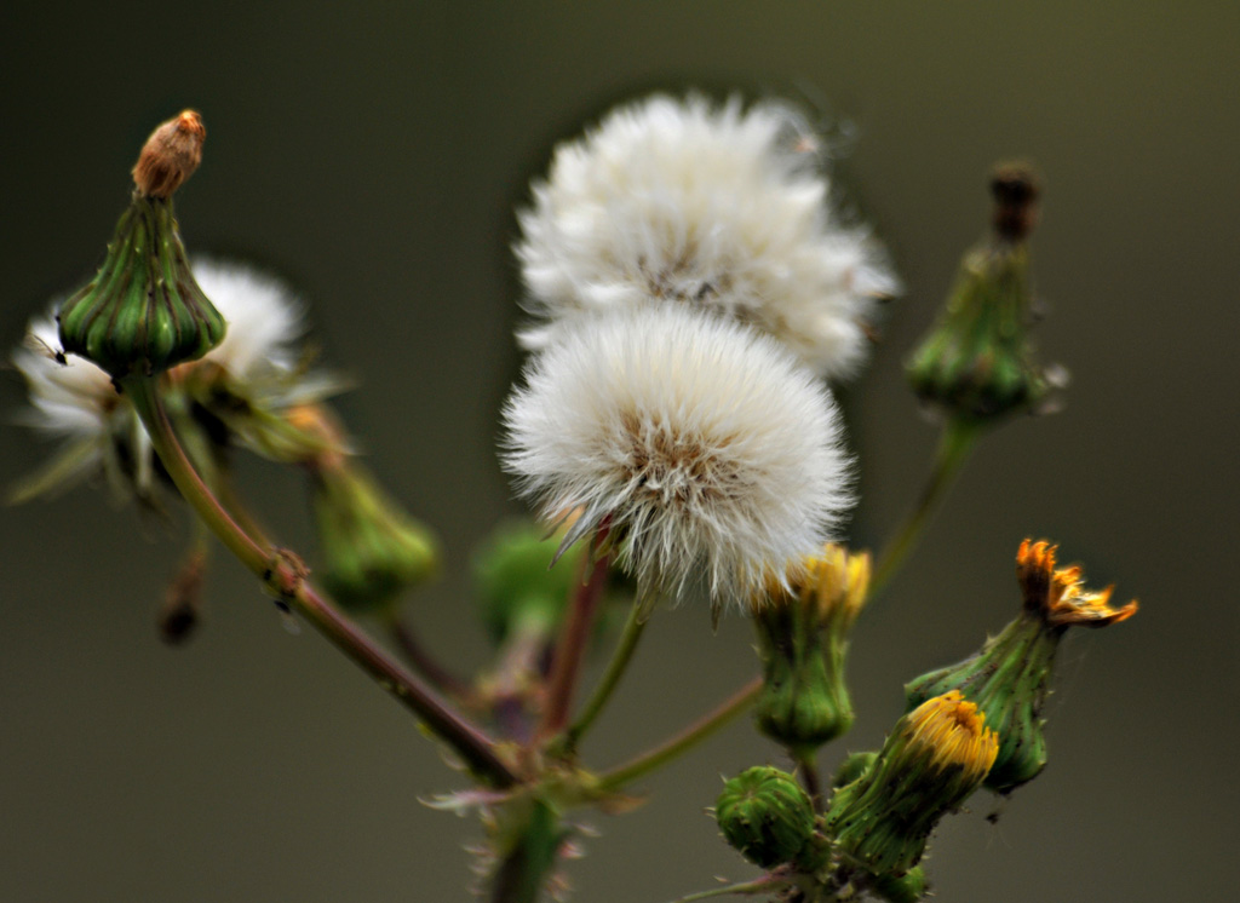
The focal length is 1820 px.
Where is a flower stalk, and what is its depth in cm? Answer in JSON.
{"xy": [310, 599], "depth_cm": 12.0}
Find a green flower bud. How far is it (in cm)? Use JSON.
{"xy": [145, 274], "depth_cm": 11.6}
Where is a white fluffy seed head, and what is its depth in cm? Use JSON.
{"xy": [702, 229], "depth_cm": 13.4}
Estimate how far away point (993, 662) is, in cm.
12.2
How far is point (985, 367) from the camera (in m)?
0.146
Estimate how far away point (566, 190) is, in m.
0.138
